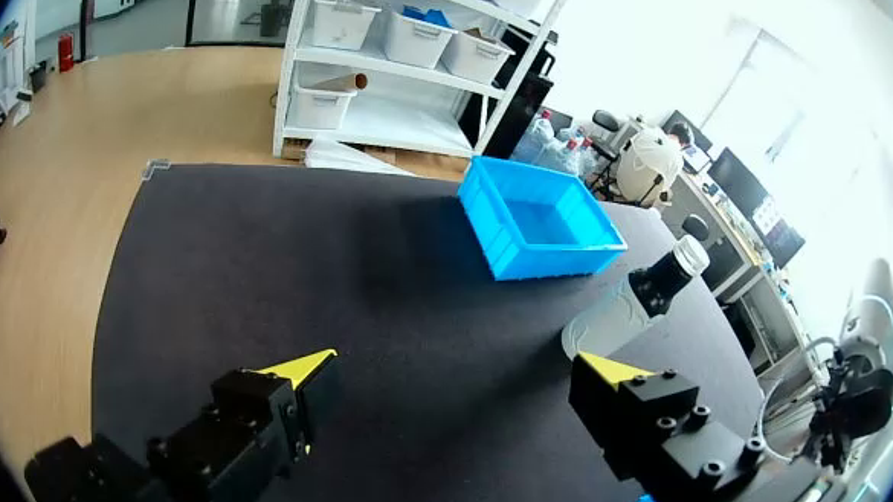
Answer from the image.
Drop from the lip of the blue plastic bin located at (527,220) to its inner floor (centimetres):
6.8
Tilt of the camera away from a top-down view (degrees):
46
